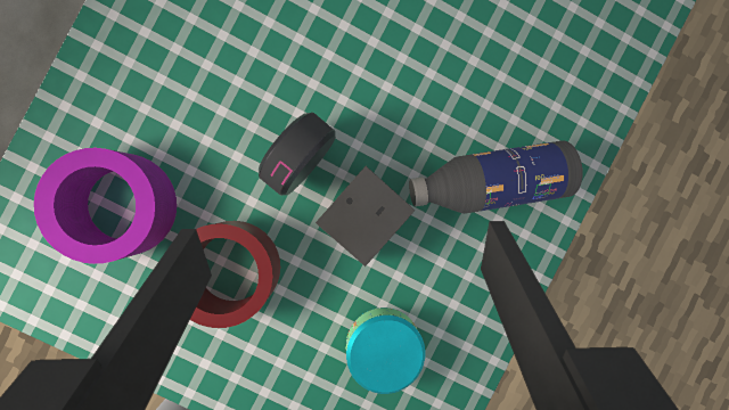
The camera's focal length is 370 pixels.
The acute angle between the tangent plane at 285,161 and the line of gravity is 73°.
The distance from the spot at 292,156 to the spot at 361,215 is 9.0 cm.
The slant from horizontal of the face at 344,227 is 0°.
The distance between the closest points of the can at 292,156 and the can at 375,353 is 15.6 cm.
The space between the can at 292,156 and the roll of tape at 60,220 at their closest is 10.2 cm.
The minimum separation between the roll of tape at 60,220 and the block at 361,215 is 15.6 cm.
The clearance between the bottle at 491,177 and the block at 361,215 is 0.5 cm.
